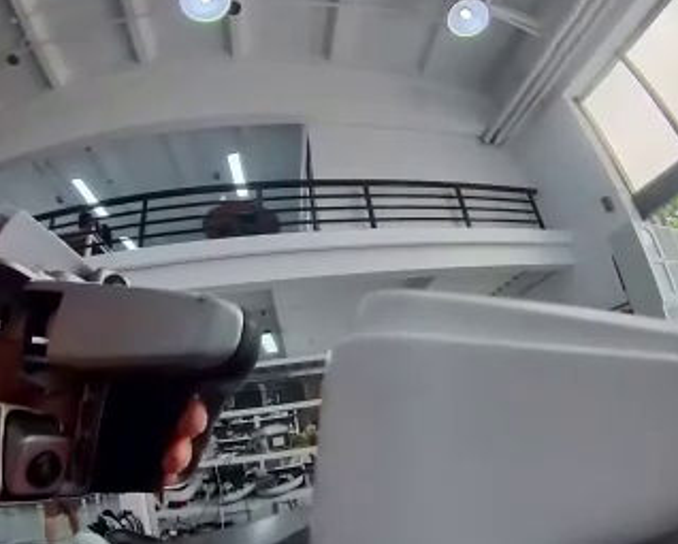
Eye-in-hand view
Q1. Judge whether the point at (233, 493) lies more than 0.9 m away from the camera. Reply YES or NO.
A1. YES

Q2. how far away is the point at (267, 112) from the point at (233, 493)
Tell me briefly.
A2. Best guess: 4.37 m.

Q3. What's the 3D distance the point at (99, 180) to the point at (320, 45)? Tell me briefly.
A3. Around 4.78 m.

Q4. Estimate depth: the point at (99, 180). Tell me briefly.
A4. Roughly 5.72 m.

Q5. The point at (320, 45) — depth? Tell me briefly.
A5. About 4.40 m from the camera.

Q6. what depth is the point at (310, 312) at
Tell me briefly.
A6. 4.31 m or so.

